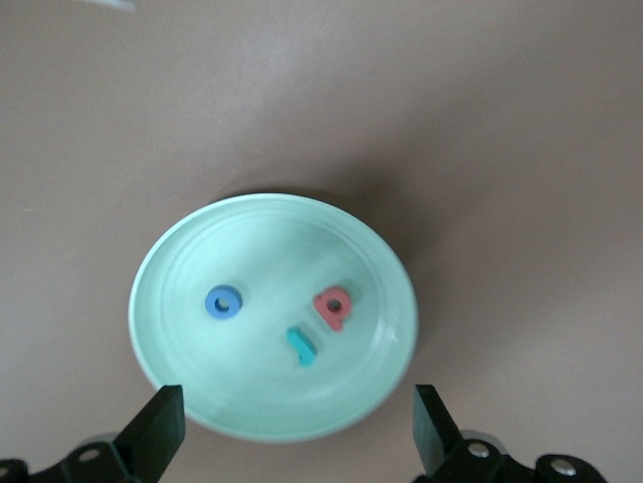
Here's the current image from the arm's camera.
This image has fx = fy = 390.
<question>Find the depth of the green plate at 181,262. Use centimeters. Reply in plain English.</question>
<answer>The distance between the lens and the green plate at 181,262 is 26.7 centimeters.</answer>
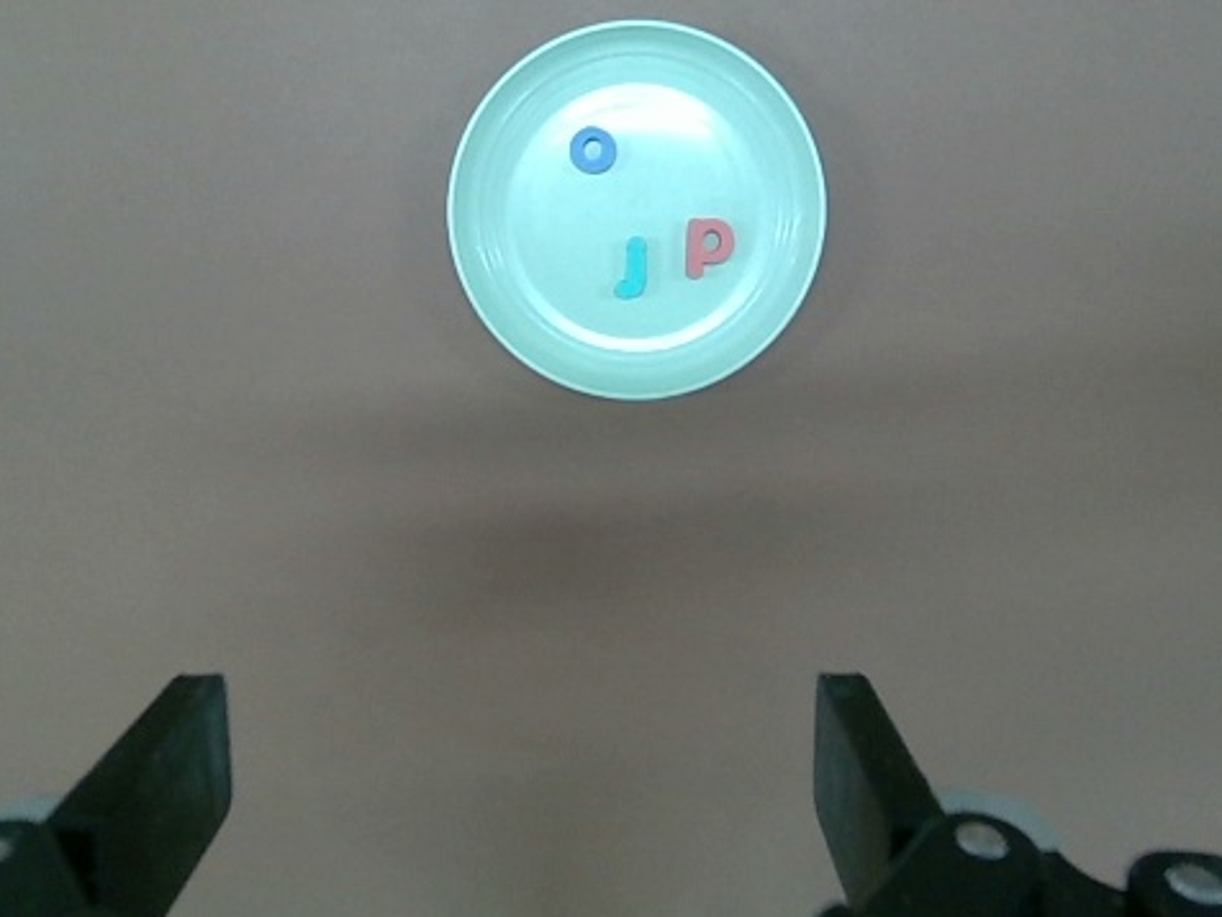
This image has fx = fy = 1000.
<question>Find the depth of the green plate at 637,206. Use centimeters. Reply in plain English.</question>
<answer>The distance between the lens and the green plate at 637,206 is 54.0 centimeters.</answer>
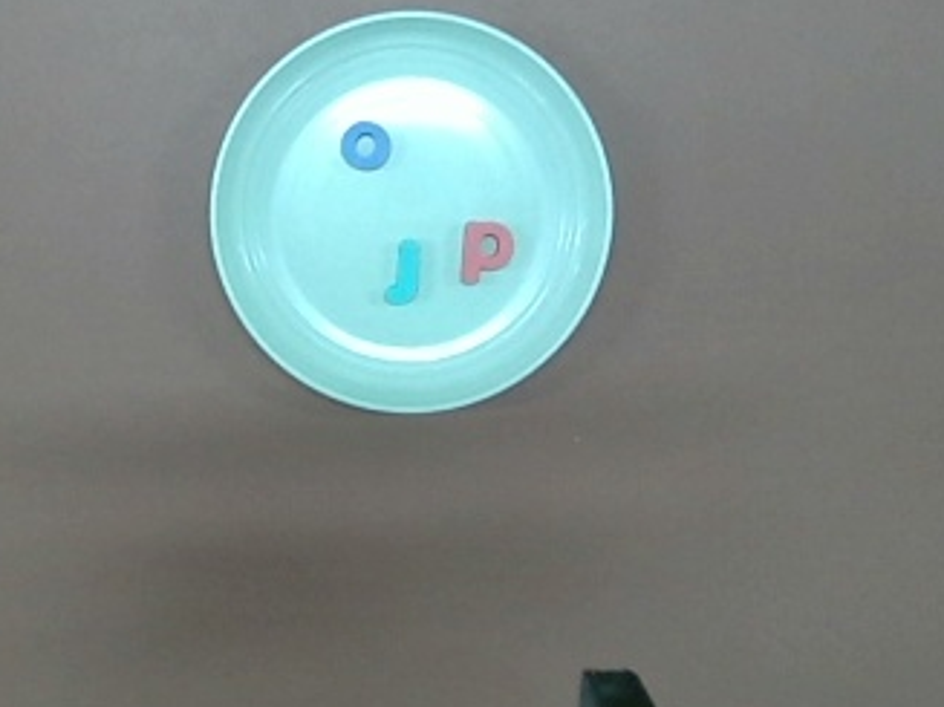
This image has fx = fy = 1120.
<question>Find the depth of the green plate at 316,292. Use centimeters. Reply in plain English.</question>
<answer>The distance between the lens and the green plate at 316,292 is 57.3 centimeters.</answer>
